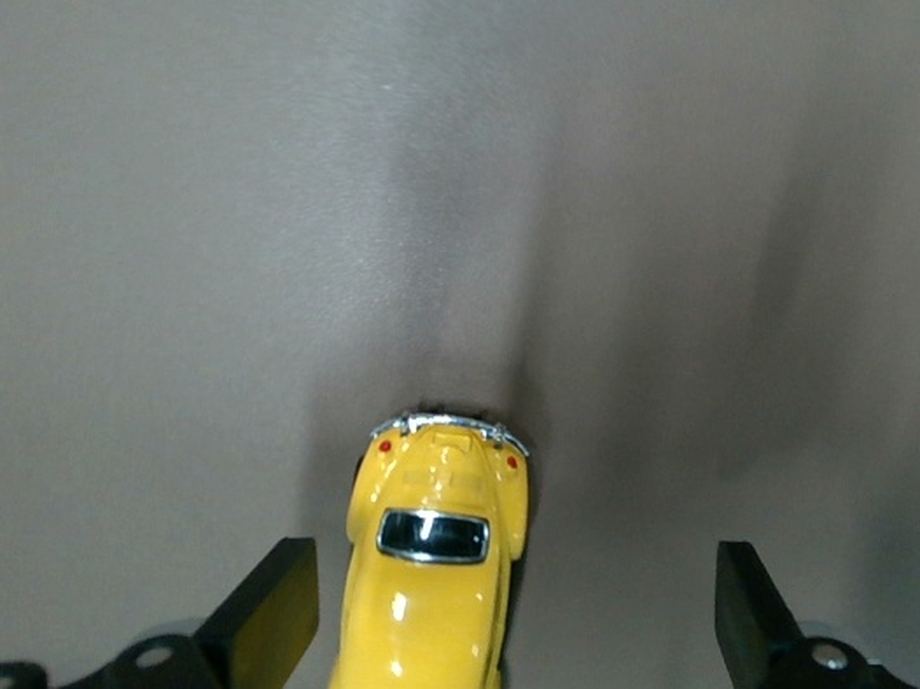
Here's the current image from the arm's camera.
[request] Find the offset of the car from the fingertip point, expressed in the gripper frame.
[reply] left 1.8 cm, up 1.3 cm and back 0.5 cm
